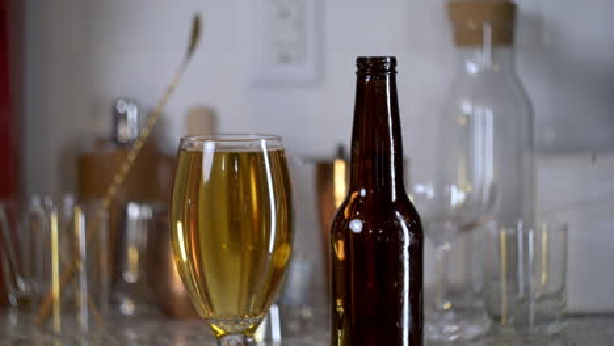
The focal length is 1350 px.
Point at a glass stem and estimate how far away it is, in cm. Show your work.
Pixel: (442, 277)
Opposite edges: (442, 311), (444, 243)
Span in pixels = sqrt((444 - 442)**2 + (311 - 243)**2) = 68 px
True span ~ 5.4 cm
Depth = focal length * true span / span in pixels = 1350 * 5.4 / 68 = 107.2 cm
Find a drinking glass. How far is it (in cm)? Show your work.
Pixel: (526, 275)
Opposite edges: (524, 220), (530, 333)
Span in pixels = sqrt((530 - 524)**2 + (333 - 220)**2) = 113 px
True span ~ 8.4 cm
Depth = focal length * true span / span in pixels = 1350 * 8.4 / 113 = 100.4 cm
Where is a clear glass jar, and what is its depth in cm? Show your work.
Pixel: (475, 167)
Opposite edges: (454, 340), (496, 1)
Span in pixels = sqrt((496 - 454)**2 + (340 - 1)**2) = 342 px
True span ~ 28.9 cm
Depth = focal length * true span / span in pixels = 1350 * 28.9 / 342 = 114.1 cm
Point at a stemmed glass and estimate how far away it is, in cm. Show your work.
Pixel: (455, 215)
Opposite edges: (448, 338), (461, 115)
Span in pixels = sqrt((461 - 448)**2 + (338 - 115)**2) = 223 px
True span ~ 18.3 cm
Depth = focal length * true span / span in pixels = 1350 * 18.3 / 223 = 110.8 cm
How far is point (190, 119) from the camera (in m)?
1.196
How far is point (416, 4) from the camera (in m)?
1.173
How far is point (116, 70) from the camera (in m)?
1.239
